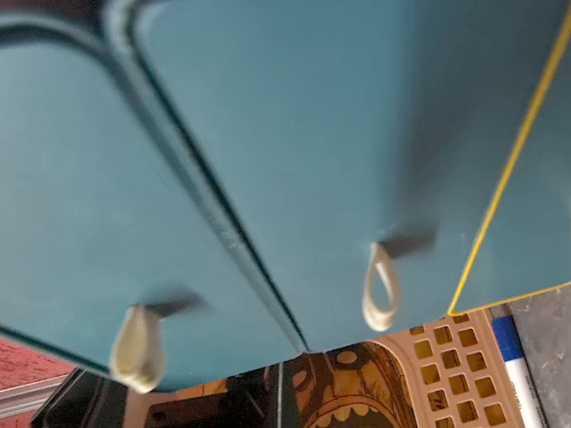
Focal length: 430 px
Of the spot at (481,235) and the spot at (325,399), the one nearer the lens is the spot at (481,235).
The distance between the lens and the spot at (301,304) is 16 cm.
The photo places the spot at (174,373) at a depth of 20 cm.
Relative to the camera, the spot at (138,295) sits at a depth of 13 cm.
The estimated depth of the spot at (481,12) from the camera is 7 cm.
As the crow flies, the spot at (301,304) to the spot at (481,12) is 11 cm.
